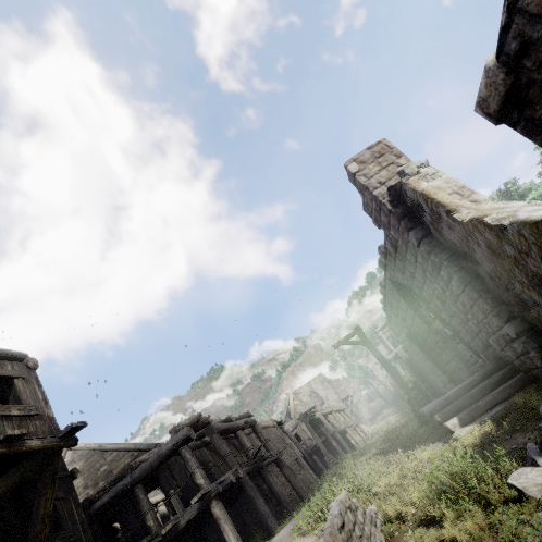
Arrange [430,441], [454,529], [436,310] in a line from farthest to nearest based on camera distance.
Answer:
[436,310]
[430,441]
[454,529]

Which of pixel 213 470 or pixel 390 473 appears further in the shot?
pixel 213 470

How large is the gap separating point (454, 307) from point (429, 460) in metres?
4.31

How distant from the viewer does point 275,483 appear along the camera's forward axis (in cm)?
1485

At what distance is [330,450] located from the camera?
33181 millimetres

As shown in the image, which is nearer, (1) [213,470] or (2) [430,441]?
(2) [430,441]

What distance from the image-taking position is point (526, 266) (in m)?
5.90

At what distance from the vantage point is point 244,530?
14.2 metres

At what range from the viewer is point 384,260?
1261cm

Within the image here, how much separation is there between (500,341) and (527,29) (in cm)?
655

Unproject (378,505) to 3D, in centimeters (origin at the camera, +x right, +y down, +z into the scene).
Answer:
(213, 465, 649)

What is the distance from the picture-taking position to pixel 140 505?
11912 millimetres

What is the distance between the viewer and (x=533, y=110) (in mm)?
3743

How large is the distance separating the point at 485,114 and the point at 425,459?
7.18 m

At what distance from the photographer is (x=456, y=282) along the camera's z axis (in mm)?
7871

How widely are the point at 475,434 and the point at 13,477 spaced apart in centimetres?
1022

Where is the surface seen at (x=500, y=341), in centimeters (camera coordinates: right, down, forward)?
(522, 163, 783)

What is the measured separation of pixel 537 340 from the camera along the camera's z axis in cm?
686

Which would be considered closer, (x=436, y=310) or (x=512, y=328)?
(x=512, y=328)

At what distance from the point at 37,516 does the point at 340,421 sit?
32.4 metres

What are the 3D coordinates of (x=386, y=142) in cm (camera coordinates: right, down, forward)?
(309, -337, 962)

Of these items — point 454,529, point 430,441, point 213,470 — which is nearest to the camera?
point 454,529

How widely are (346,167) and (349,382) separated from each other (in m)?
72.9
